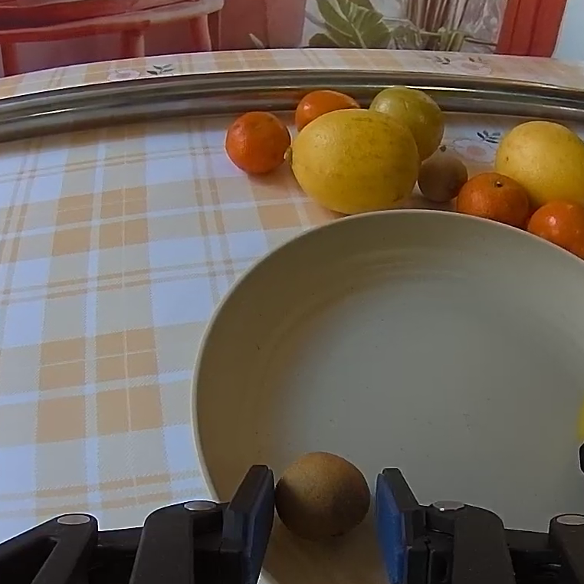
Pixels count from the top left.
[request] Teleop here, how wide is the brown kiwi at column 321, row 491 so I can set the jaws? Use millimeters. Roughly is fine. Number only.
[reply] 24
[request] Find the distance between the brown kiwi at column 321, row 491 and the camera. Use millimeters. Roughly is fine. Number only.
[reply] 147
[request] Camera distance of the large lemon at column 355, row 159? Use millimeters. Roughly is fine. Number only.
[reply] 255
